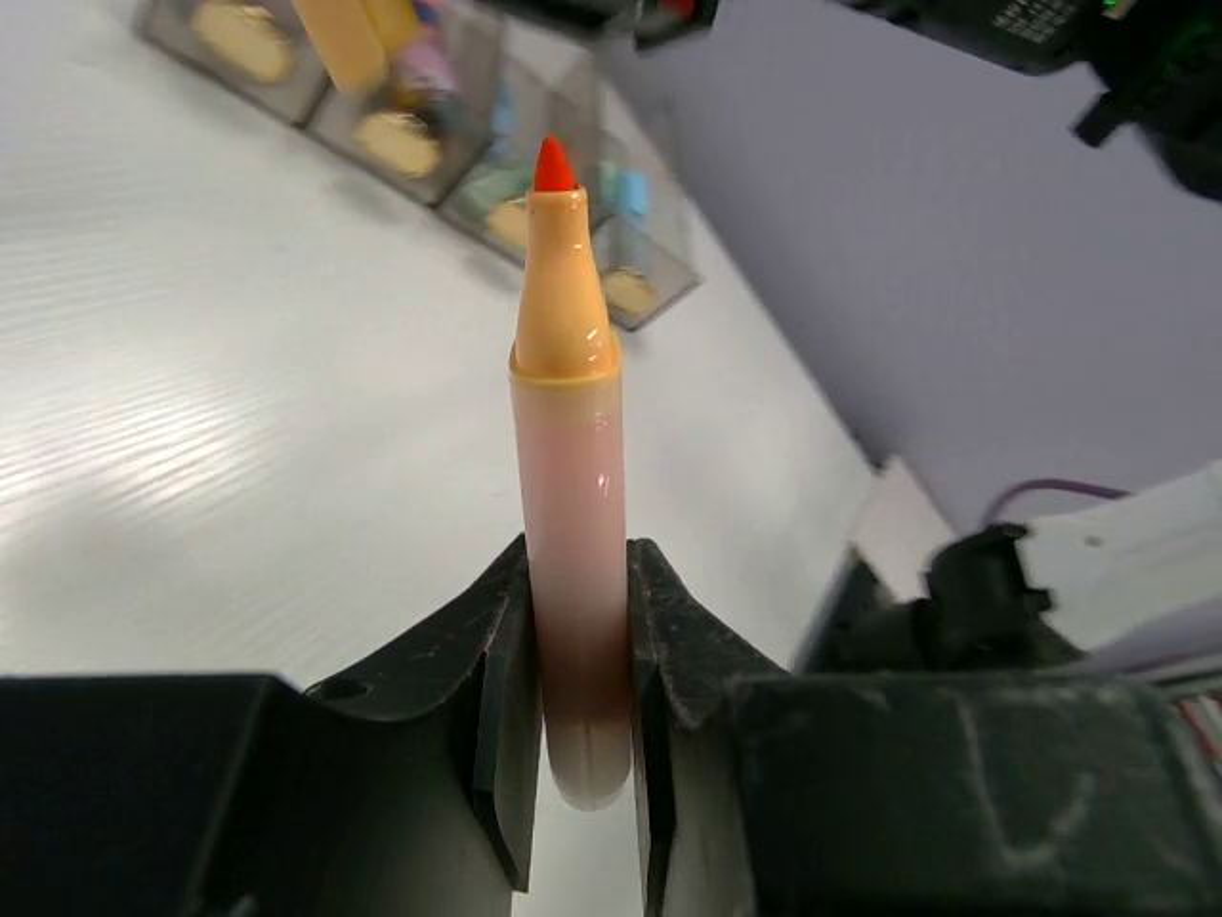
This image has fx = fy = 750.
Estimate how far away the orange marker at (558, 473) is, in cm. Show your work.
Physical size ≈ 1.4 cm
Edges: (519, 475), (622, 472)
Size in the image = √((622 − 519)² + (475 − 472)²) = 103 px
Depth = focal length × physical size ÷ size in the image = 750 × 1.4 ÷ 103 = 10.2 cm
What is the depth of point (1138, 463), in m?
0.652
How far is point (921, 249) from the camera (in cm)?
66.6
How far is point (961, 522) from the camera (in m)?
0.749
